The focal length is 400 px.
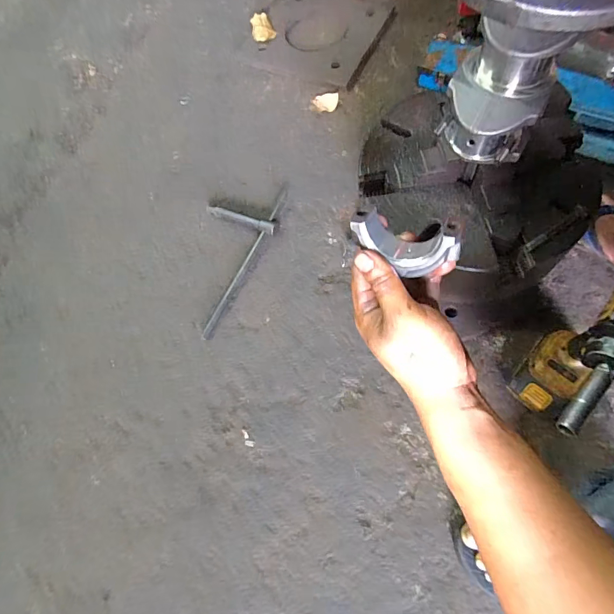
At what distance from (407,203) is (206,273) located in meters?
0.413

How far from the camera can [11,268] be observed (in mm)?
823

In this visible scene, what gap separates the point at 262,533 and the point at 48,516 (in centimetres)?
32.9

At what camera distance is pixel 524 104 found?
1.151 ft

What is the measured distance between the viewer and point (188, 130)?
0.887m

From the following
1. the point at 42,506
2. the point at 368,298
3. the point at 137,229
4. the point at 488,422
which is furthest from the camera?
the point at 137,229

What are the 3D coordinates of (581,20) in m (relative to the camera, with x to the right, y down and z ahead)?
(0.184, -0.192, 0.253)

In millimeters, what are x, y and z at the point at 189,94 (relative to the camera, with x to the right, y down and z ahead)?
(-265, -485, 923)

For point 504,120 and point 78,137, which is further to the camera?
point 78,137

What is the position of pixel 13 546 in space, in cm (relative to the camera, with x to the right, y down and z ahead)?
(-43.0, 35.3, 63.9)

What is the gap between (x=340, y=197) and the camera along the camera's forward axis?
82.7cm

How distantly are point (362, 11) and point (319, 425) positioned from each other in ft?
3.232

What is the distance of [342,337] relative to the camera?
67.9 centimetres

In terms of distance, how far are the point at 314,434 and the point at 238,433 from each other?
118 millimetres

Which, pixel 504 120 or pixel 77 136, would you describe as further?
pixel 77 136

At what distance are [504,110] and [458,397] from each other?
26.7cm

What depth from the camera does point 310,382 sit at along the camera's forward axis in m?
0.654

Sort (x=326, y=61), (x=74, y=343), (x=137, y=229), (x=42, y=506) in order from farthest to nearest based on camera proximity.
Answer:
(x=326, y=61) → (x=137, y=229) → (x=74, y=343) → (x=42, y=506)

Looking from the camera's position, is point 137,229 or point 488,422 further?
point 137,229

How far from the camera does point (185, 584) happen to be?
0.575 metres

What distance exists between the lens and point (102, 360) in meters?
0.721

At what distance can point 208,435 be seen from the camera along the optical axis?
0.648 metres

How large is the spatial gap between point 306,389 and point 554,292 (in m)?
0.445
